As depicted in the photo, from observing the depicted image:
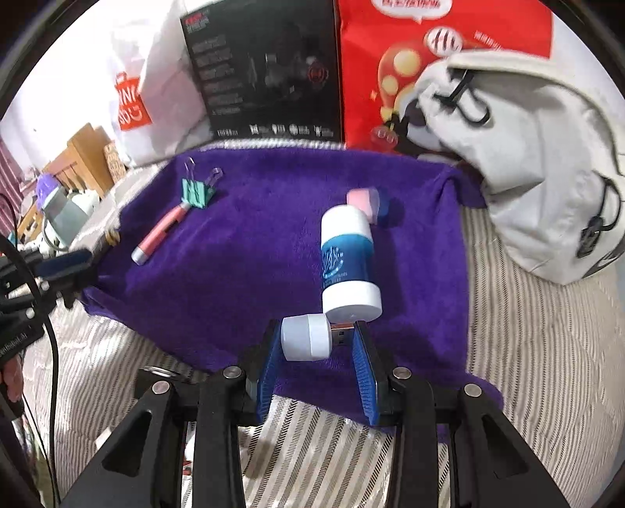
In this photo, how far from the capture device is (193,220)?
0.227 meters

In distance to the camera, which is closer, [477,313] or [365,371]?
[365,371]

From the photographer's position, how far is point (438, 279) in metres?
0.158

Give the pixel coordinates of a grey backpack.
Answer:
(539, 156)

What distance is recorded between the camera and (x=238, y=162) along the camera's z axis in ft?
0.797

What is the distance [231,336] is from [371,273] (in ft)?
0.346

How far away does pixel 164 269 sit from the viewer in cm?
19.6

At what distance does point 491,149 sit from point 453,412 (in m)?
0.167

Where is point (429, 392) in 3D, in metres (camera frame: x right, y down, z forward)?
(0.036, 0.041, 0.064)

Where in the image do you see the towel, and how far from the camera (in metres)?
(242, 250), 0.197 metres

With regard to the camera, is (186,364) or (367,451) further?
(186,364)

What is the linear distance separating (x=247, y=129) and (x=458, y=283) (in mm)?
335

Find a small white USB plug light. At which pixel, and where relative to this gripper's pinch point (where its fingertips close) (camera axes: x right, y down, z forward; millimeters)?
[309, 337], offset (-5, -4, -23)

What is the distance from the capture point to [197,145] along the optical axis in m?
0.332

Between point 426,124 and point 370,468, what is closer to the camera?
point 370,468

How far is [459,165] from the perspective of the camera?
22.8 cm

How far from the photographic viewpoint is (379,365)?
8.0 centimetres

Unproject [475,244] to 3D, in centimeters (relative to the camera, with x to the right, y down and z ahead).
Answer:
(14.4, -1.9, 18.5)

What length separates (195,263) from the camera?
19.6cm

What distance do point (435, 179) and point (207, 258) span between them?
0.709 feet
